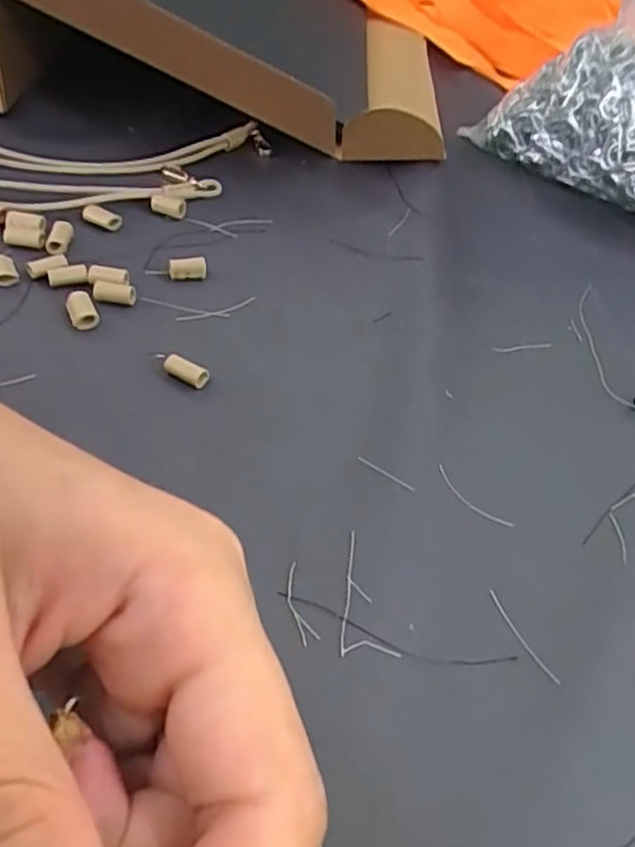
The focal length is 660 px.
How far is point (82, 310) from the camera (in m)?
0.337
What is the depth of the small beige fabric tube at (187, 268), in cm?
38.0
